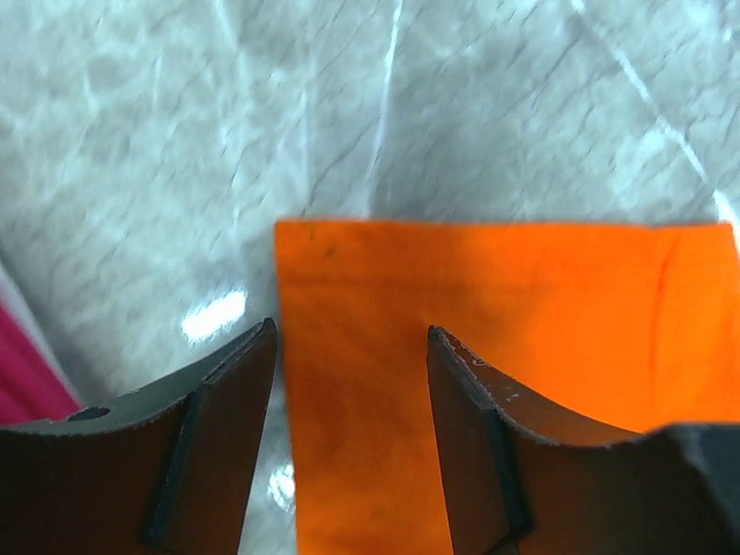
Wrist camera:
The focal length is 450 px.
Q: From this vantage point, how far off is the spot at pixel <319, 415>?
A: 6.2 in
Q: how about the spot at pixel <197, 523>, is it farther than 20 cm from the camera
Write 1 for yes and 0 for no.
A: 0
